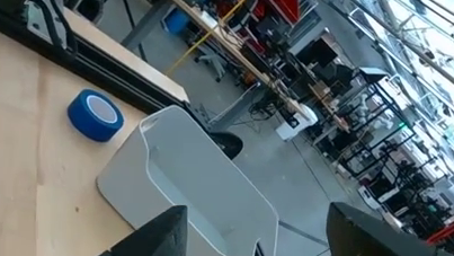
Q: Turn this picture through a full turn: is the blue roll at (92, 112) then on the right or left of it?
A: left
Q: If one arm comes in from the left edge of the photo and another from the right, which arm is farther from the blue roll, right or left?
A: right
